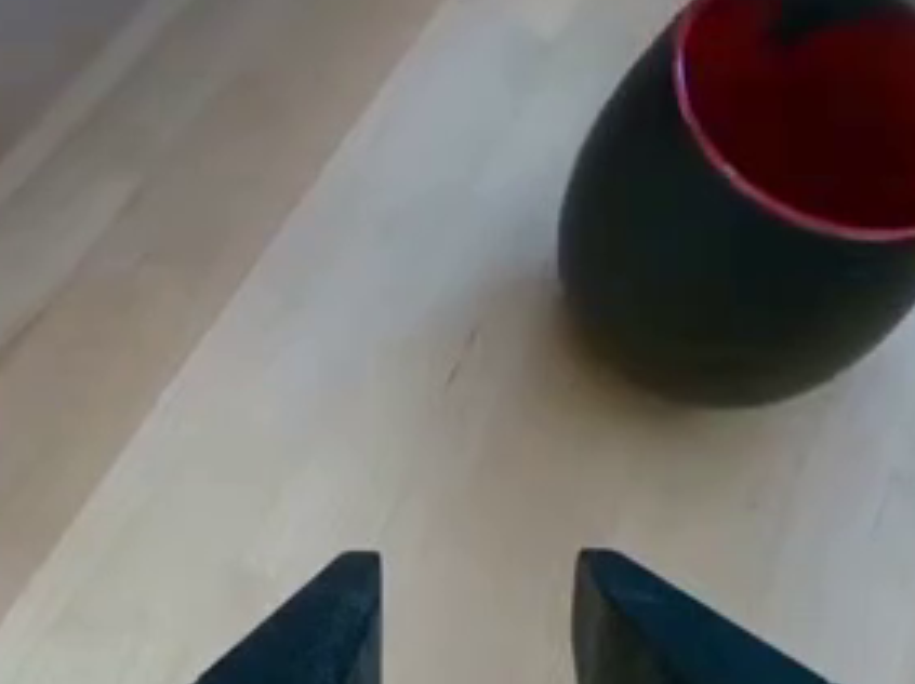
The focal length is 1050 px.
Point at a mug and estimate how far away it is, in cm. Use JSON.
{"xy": [796, 163], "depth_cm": 30.8}
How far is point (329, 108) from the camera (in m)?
0.375
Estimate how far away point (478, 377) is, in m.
0.336
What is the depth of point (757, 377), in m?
0.288
